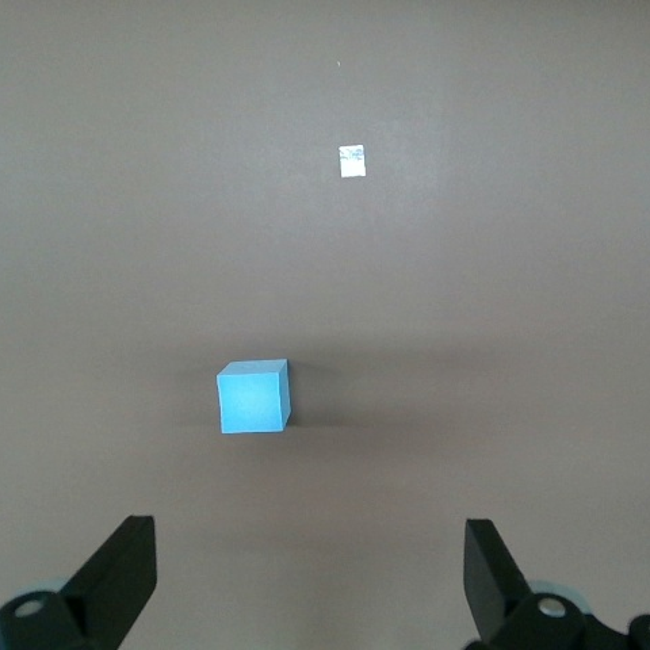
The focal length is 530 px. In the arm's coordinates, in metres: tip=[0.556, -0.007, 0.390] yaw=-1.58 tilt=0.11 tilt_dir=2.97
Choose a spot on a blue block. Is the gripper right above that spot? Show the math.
Blue block: at (252, 386)
Spot straight below the gripper: (342, 316)
Error right in the image ≈ -0.087 m
Error up in the image ≈ -0.057 m
Image right, in the arm's axes = (cos(yaw), sin(yaw)) = (cos(-1.58), sin(-1.58)) = (-0.009, -1.000)
Image up, in the arm's axes = (-sin(yaw), cos(yaw)) = (1.000, -0.009)
Move = error right × image right + error up × image up = -0.087 × (-0.009, -1.000) + (-0.057) × (1.000, -0.009) = (-0.056, 0.088) m
Goal = tip + move = (0.556, -0.007) + (-0.056, 0.088) = (0.500, 0.081) m
Distance to move = √((-0.056)² + 0.088²) = 0.104 m
Lined up (within 0.02 m)? 0.104 ≥ 0.02, so no
